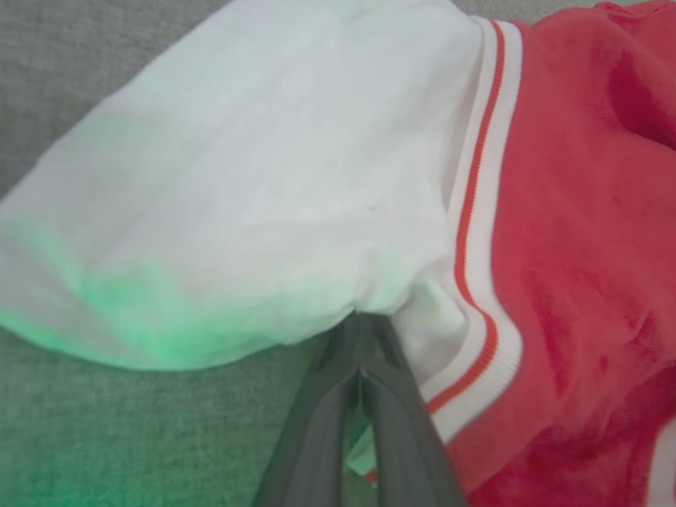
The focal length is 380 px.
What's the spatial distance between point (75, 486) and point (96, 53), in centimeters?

8.6 centimeters

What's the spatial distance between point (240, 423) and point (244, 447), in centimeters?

0.5 centimeters

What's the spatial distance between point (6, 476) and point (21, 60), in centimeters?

7.8 centimeters

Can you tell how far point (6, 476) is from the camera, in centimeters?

6.7 centimeters

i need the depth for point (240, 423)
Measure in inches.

3.2 inches

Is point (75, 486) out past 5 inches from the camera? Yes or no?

no

